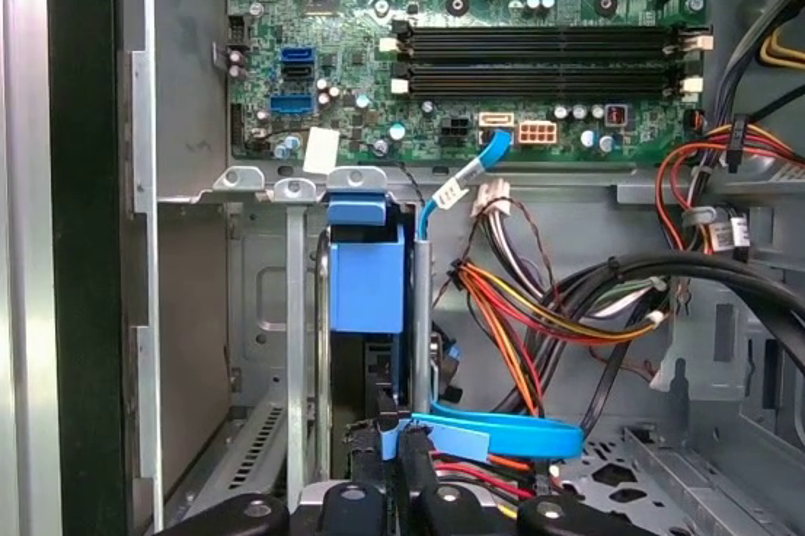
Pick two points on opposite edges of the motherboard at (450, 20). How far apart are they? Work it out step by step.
True size ~ 24.6 cm
Opposite edges: (229, 20), (706, 20)
Apparent size = 706 - 229 = 477 px
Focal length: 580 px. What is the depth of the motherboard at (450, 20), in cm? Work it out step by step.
Distance = focal length * true size / apparent size = 580 * 24.6 / 477 = 29.9 cm
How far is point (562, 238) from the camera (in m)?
0.31
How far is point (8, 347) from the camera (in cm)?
34.3
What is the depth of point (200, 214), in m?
0.27
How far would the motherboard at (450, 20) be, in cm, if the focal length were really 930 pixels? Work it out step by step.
Distance = focal length * true size / apparent size = 930 * 24.6 / 477 = 48.0 cm
